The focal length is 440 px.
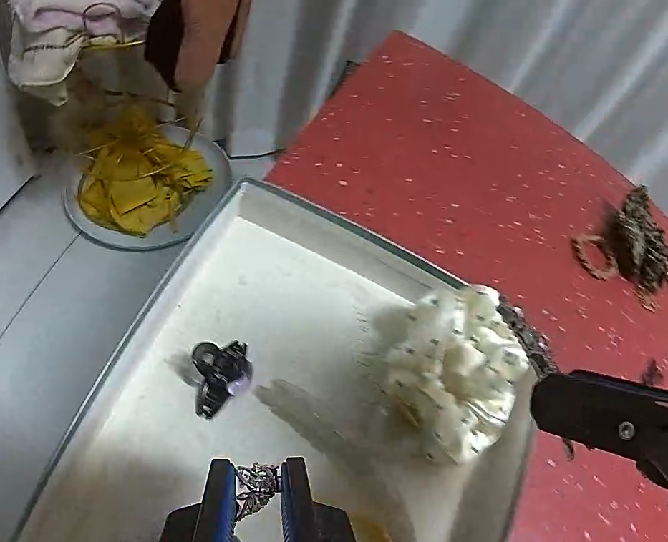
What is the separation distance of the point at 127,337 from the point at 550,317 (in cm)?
29.7

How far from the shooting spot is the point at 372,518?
7.78 inches

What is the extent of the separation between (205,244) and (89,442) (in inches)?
4.80

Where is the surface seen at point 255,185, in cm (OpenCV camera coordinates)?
(-4.4, -5.1, 25.2)

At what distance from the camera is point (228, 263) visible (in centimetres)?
25.5

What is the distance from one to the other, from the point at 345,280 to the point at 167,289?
0.11m

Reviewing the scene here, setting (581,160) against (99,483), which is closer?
(99,483)

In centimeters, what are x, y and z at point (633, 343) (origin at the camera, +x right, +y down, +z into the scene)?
(28.3, 4.9, 34.2)

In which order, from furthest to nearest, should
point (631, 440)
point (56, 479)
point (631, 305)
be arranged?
point (631, 305)
point (56, 479)
point (631, 440)

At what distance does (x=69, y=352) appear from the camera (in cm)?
71.8

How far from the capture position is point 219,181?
1.02 m

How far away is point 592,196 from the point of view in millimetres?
447

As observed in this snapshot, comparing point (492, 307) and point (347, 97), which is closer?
point (492, 307)

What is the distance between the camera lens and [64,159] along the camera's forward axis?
0.96 m

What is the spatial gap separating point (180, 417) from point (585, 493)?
0.28 m

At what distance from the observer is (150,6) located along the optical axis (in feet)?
1.84

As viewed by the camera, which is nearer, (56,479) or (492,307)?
(56,479)

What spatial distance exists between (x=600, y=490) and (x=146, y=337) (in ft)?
1.05

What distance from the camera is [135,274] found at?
0.85 meters

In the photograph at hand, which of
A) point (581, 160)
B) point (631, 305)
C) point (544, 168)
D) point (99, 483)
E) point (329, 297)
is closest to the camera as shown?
point (99, 483)

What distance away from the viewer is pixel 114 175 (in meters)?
0.90

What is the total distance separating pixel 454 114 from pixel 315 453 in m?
0.37

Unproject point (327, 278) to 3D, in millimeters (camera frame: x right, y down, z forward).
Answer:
(-4, 5, 268)
